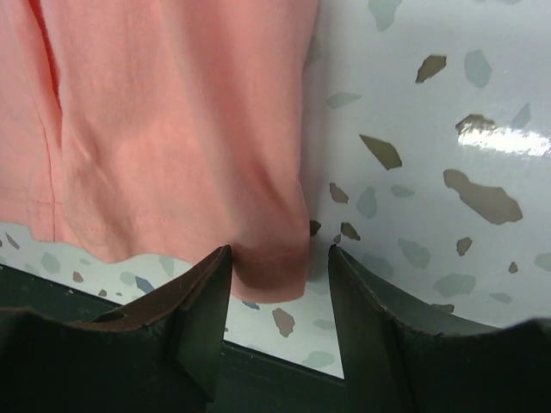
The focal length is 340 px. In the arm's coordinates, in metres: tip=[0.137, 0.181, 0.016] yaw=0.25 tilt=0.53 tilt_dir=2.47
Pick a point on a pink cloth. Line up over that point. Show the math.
Pink cloth: pixel (150, 112)
Going straight down, the gripper lands at: (279, 252)
Error right in the image ~ -0.058 m
Error up in the image ~ 0.057 m
Image right, in the arm's axes = (cos(yaw), sin(yaw)) = (cos(0.25), sin(0.25)) = (0.969, 0.247)
Image up, in the arm's axes = (-sin(yaw), cos(yaw)) = (-0.247, 0.969)
Move = error right * image right + error up * image up = -0.058 * (0.969, 0.247) + 0.057 * (-0.247, 0.969) = (-0.070, 0.041) m
Target = tip + move = (0.137, 0.181) + (-0.070, 0.041) = (0.067, 0.222) m
Distance to move = sqrt((-0.070)**2 + 0.041**2) = 0.081 m
Lined up before the move (within 0.02 m)? 0.081 >= 0.02, so no
